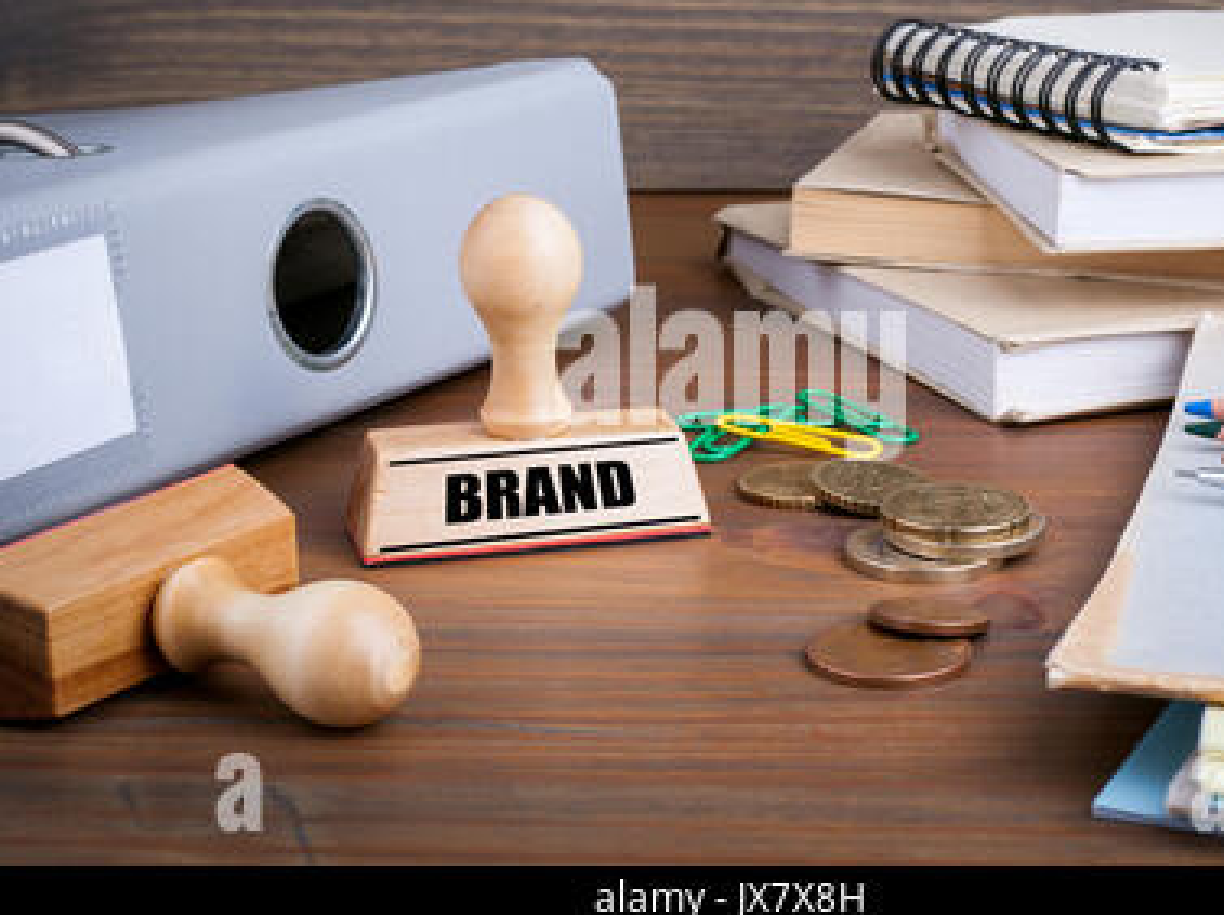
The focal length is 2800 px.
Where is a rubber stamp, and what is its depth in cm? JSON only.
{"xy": [524, 429], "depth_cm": 43.0}
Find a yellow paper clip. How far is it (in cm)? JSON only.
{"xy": [800, 436], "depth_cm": 47.2}
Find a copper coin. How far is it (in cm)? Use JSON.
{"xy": [884, 657], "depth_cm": 38.3}
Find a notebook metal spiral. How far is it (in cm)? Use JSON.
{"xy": [985, 89], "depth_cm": 51.7}
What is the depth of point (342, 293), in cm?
47.9
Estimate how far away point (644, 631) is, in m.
0.395
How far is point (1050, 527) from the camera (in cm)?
43.0
